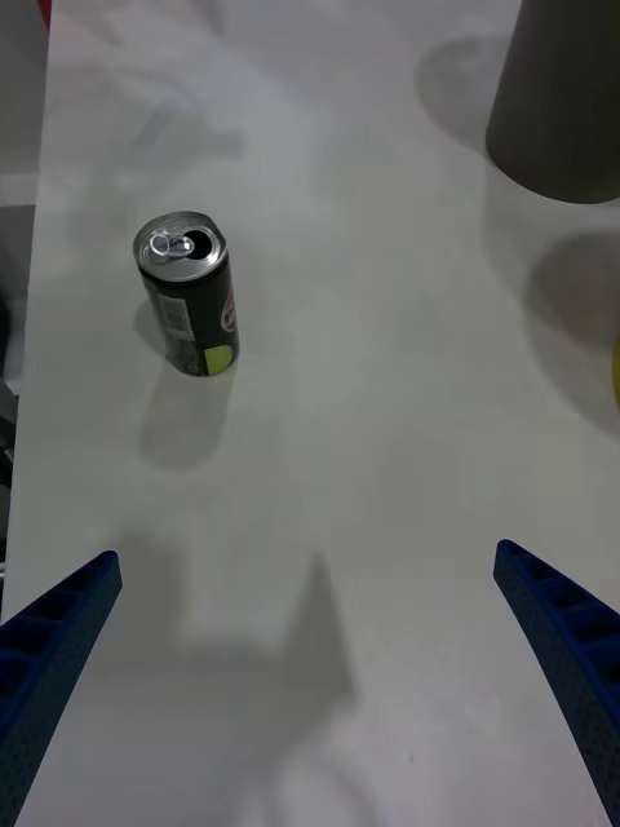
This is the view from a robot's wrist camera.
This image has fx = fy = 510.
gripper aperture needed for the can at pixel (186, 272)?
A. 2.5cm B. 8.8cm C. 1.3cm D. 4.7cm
D.
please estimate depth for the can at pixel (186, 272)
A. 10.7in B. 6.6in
A.
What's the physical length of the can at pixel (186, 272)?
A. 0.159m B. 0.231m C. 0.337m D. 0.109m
D.
